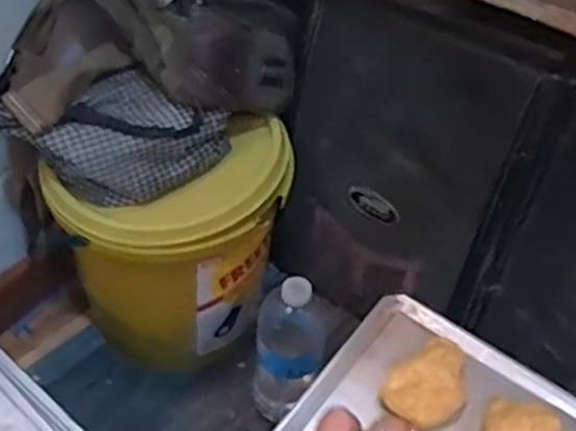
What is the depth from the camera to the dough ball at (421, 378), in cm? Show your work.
Edges: (431, 337), (431, 430)
Actual size across the view ≈ 6.0 cm
Size in the image = 430 - 337 = 93 px
Focal length ≈ 760 px
Distance = focal length × actual size / size in the image = 760 × 6.0 / 93 = 49.0 cm
